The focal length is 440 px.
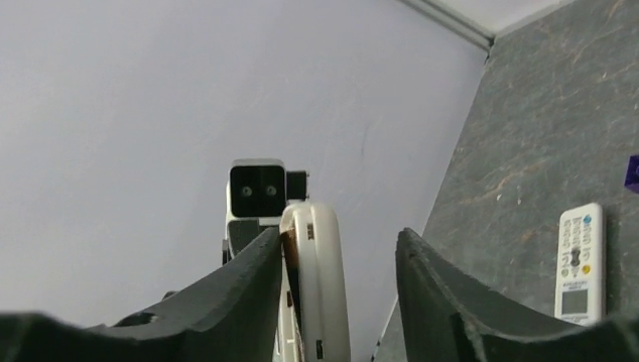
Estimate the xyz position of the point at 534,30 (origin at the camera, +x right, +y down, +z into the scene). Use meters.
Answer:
(0.359, -0.250, 0.707)

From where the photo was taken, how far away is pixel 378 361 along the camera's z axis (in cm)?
75.6

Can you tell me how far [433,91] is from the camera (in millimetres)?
879

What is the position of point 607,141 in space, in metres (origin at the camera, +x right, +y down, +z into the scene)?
(0.324, -0.044, 0.471)

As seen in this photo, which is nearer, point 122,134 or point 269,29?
point 122,134

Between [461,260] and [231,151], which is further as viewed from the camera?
[231,151]

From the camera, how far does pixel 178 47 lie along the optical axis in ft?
2.538

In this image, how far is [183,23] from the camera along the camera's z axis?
776mm

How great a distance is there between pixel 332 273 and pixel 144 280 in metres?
0.725

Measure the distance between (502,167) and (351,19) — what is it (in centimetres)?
41.3

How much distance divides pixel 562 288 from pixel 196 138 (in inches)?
24.13

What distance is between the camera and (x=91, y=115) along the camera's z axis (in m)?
0.745

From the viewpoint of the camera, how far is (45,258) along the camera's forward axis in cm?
73.2

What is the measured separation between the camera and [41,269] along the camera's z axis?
28.78 inches

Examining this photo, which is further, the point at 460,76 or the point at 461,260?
the point at 460,76

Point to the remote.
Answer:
(580,264)

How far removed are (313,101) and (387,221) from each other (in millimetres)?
274

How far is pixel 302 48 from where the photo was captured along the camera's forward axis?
82.1 cm
